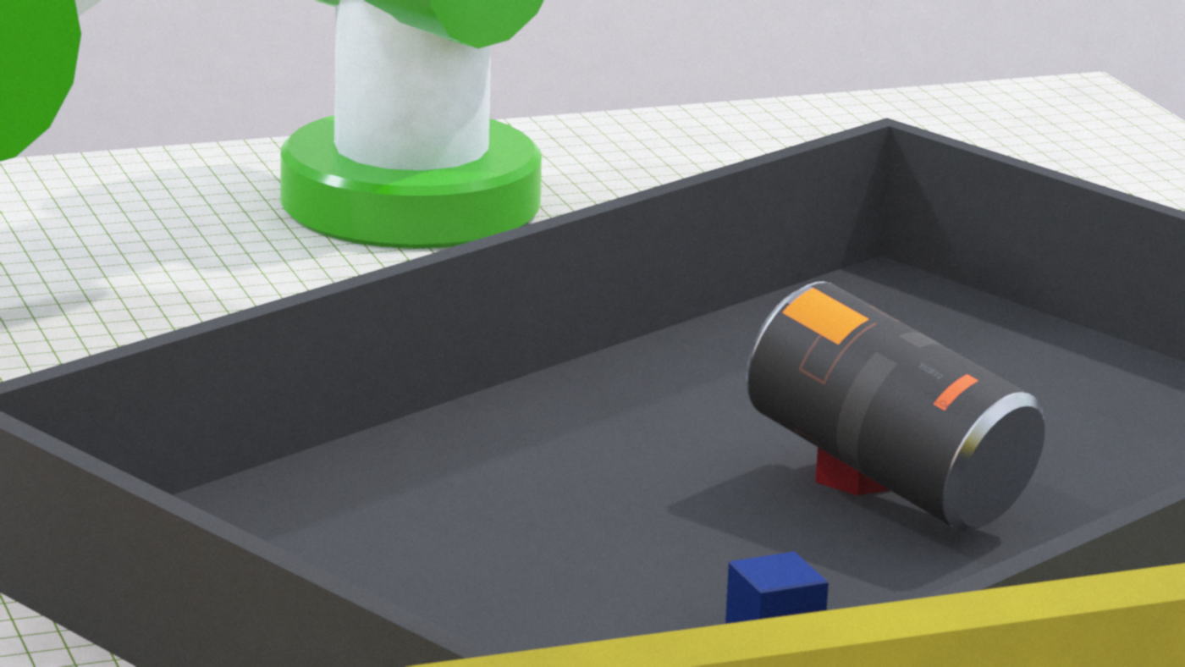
The range from the camera to the point at column 327, row 79 is 4.3 metres.
The straight-line distance between the point at column 520, row 200 and the can located at column 895, row 405 is 0.4 metres.
The point at column 848, row 434 is at a depth of 1.5 metres.
Between the point at column 502, row 76 and the point at column 407, row 55, the distance is 2.5 metres.
As for the can located at column 895, row 405 and the point at column 502, row 76, the farther away is the point at column 502, row 76.
The point at column 666, row 405 lies at a distance from the point at column 438, row 582 of about 0.2 metres.
The point at column 520, row 200 is at a depth of 1.9 metres.
Of the point at column 407, row 55 and the point at column 438, row 582, the one with the larger depth is the point at column 407, row 55.
